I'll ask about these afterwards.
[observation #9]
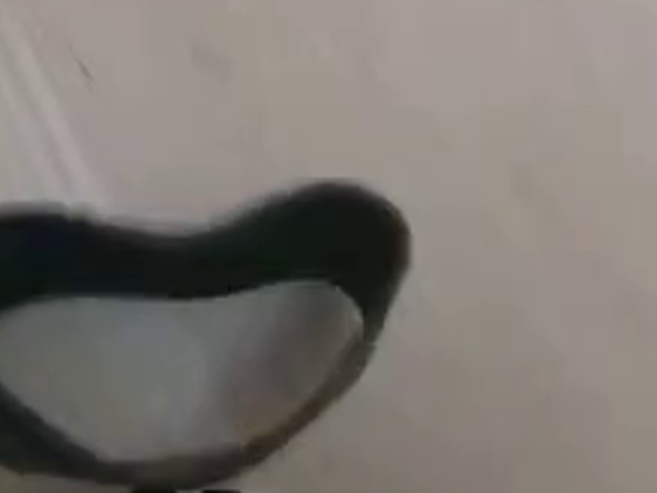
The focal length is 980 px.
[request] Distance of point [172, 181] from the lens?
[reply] Roughly 120 mm.
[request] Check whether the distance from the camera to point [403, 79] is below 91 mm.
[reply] no
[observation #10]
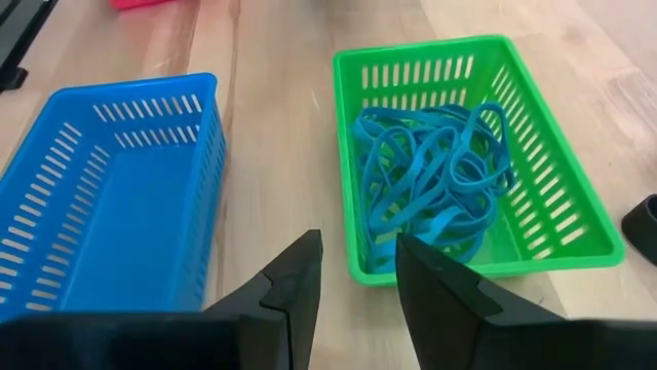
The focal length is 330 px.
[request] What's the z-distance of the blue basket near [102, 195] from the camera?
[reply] It's 238 mm away.
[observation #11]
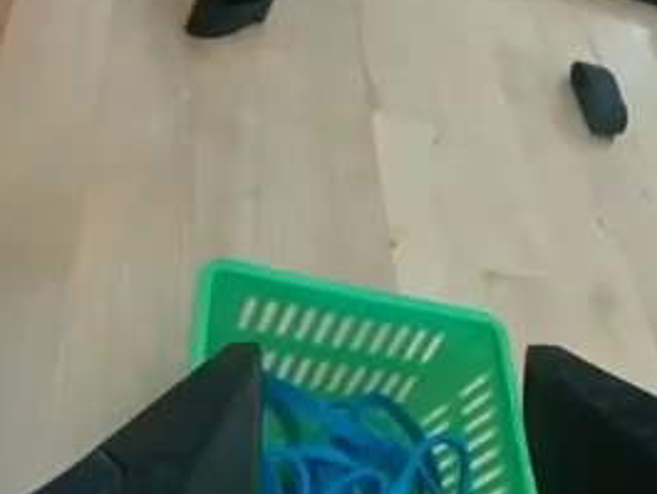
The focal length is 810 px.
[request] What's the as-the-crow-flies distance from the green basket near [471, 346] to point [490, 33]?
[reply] Somewhere around 299 mm.
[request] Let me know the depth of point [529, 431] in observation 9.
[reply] 131 mm from the camera.
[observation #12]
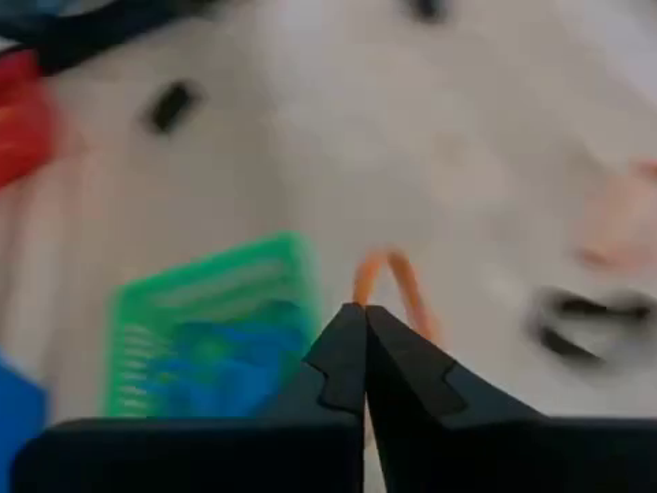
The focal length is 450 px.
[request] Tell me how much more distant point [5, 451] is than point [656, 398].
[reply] 44 mm more distance.
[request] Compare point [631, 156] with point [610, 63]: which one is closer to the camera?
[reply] Point [631, 156] is closest.
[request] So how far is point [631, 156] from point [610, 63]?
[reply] Approximately 83 mm.
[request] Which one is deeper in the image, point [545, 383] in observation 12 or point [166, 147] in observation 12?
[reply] That's point [166, 147] in observation 12.
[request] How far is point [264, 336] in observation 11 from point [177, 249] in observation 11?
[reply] It's about 69 mm.
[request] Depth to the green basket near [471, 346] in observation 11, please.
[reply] Its depth is about 292 mm.
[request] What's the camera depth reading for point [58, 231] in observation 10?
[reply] The camera is 205 mm from point [58, 231] in observation 10.
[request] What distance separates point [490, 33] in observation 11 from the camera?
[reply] Approximately 527 mm.
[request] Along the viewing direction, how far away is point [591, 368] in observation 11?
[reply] Depth: 96 mm.
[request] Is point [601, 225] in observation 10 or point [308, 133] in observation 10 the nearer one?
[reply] The closer one is point [601, 225] in observation 10.
